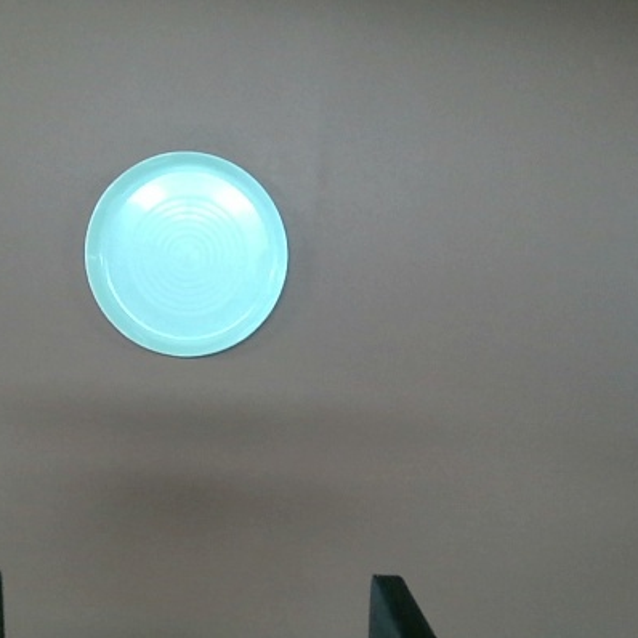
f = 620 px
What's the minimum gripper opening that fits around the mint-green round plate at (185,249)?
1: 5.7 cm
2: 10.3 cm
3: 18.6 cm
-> 3
